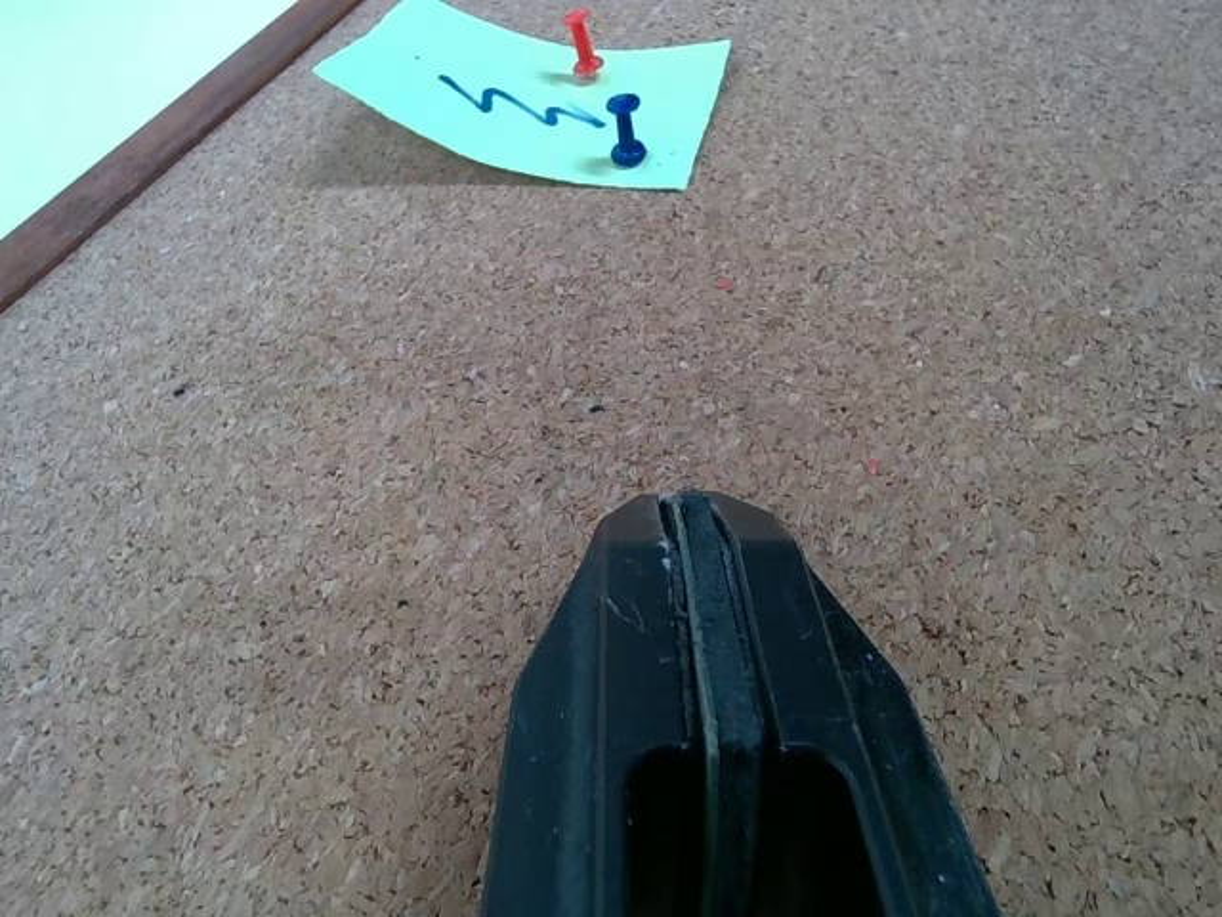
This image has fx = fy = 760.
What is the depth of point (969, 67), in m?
0.163
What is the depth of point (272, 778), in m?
0.096
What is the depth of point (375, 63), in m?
0.161
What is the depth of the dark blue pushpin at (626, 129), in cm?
14.8
